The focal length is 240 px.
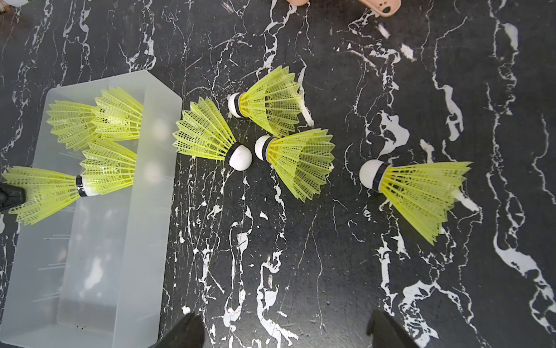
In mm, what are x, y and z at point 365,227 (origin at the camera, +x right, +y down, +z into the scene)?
(85, 49, 228)

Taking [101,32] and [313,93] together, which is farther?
[101,32]

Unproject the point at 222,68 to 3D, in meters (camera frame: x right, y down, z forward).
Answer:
(-0.072, -0.127, 0.325)

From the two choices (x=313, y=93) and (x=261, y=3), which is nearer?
(x=313, y=93)

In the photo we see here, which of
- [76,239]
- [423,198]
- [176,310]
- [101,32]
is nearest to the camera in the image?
[423,198]

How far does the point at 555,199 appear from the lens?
0.611 feet

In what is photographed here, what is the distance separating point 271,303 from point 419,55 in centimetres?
28.0

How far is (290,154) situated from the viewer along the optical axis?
0.21m

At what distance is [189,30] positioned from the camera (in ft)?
1.18

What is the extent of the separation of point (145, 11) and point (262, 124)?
308mm

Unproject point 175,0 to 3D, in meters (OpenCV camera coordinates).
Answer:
(-0.152, -0.241, 0.380)

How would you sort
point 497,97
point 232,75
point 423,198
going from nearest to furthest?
1. point 423,198
2. point 497,97
3. point 232,75

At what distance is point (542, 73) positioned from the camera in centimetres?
20.7

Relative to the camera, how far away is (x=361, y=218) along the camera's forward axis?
231mm

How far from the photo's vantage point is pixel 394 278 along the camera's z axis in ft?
0.69

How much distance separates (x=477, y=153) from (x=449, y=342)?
0.506 ft

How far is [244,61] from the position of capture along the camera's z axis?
0.32 metres

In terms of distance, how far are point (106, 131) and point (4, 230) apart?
11.63 inches

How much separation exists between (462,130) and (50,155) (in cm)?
49.2

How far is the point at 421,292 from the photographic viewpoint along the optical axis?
0.20 meters

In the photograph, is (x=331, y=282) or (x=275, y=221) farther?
(x=275, y=221)

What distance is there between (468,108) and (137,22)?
46.4 cm

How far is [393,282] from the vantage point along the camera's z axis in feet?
0.69
